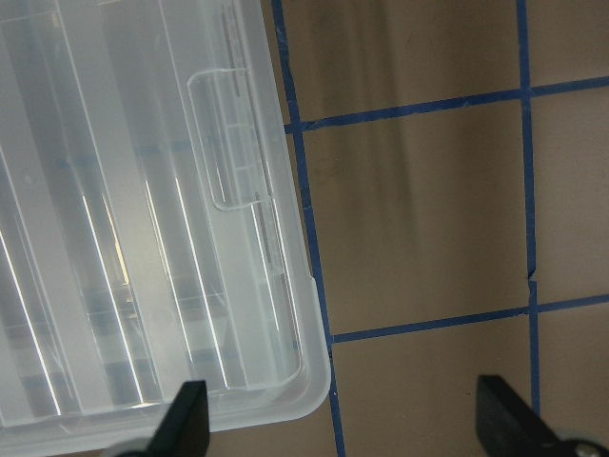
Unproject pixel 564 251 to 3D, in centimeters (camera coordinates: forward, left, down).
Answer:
(48.8, -28.6, 2.6)

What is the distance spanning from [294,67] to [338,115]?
0.211 feet

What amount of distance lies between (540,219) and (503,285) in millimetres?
82

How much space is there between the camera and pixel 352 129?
0.46 metres

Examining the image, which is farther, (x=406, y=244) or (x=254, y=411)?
(x=406, y=244)

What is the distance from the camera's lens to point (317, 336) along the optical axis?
0.32m

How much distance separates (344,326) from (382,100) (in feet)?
0.81

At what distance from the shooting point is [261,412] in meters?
0.33

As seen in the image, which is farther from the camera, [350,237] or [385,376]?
[385,376]

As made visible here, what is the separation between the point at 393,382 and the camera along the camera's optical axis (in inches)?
20.37

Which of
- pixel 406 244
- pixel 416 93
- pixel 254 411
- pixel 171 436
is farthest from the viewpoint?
pixel 406 244

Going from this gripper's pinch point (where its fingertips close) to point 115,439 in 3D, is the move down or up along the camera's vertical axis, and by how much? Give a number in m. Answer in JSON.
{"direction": "down", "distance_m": 0.124}

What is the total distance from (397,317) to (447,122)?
21.9 cm

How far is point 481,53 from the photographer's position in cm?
44.2

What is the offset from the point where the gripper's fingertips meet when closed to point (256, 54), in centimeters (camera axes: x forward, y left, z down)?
(11.6, 4.3, -16.6)

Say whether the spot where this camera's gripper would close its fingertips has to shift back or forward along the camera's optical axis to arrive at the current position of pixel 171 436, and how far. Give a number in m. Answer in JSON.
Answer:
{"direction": "back", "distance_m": 0.048}

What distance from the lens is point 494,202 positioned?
0.47m

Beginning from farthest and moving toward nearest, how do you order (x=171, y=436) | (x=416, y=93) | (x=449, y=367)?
1. (x=449, y=367)
2. (x=416, y=93)
3. (x=171, y=436)

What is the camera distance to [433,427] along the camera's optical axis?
53.2 centimetres

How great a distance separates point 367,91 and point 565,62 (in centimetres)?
20.3

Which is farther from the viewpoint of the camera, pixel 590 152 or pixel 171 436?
pixel 590 152

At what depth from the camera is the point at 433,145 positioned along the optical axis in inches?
18.12

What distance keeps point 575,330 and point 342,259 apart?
28.5 cm

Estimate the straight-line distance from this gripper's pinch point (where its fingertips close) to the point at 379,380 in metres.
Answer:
0.38

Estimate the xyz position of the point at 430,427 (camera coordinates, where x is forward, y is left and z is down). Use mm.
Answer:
(532, -149, 239)

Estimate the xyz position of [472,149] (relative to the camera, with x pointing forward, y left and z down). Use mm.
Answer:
(462, -173, -83)

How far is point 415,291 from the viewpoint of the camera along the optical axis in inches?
19.46
